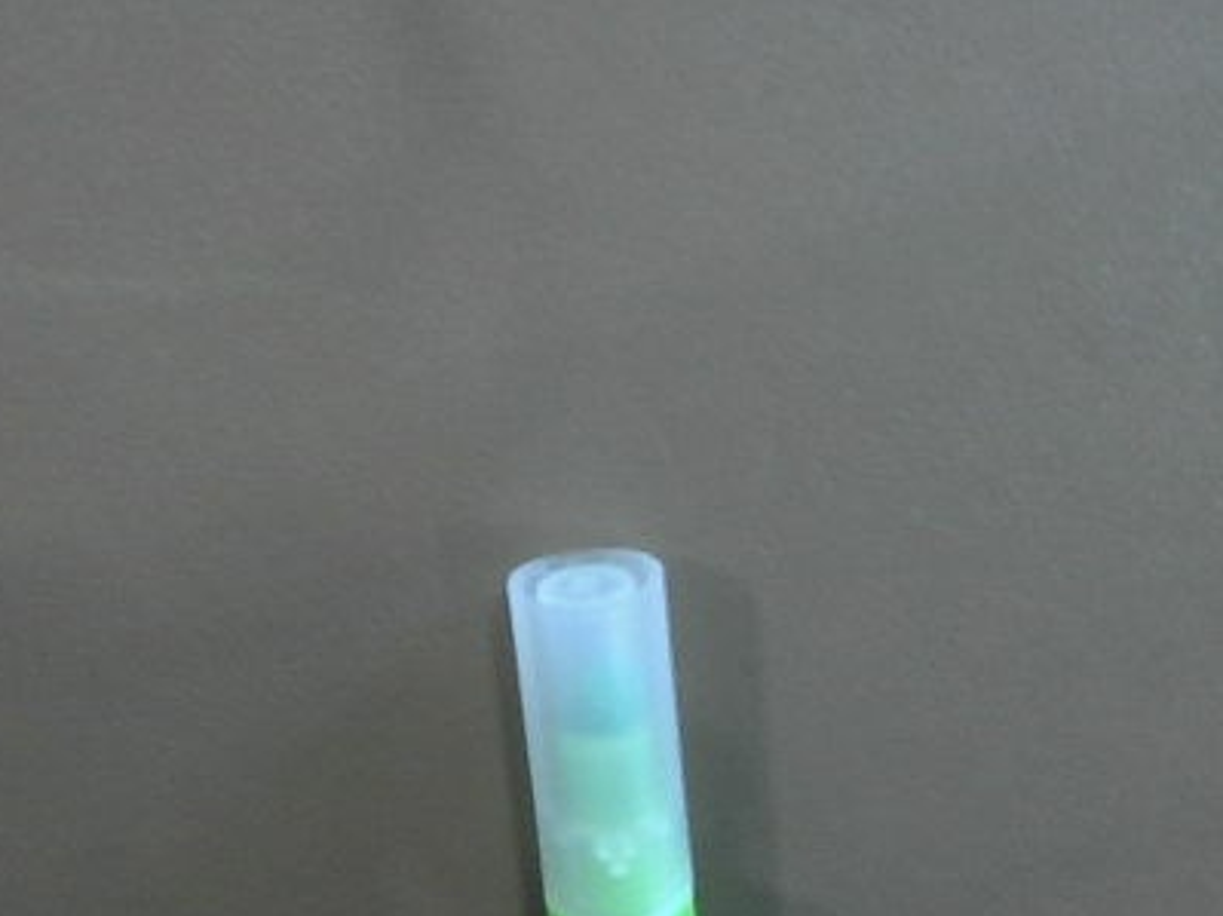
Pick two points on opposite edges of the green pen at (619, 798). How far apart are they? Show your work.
Actual span ≈ 1.5 cm
Edge pixels: (534, 807), (681, 793)
Apparent span = √((681 - 534)² + (807 - 793)²) = 148 px
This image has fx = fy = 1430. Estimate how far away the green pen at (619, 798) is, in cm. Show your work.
Distance from the camera = focal length × actual span / apparent span = 1430 × 1.5 / 148 = 14.5 cm
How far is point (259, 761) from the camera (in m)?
0.154
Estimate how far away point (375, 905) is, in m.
0.158
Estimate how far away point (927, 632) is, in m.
0.153
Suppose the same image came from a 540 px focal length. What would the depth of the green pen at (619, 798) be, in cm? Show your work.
Distance from the camera = focal length × actual span / apparent span = 540 × 1.5 / 148 = 5.5 cm
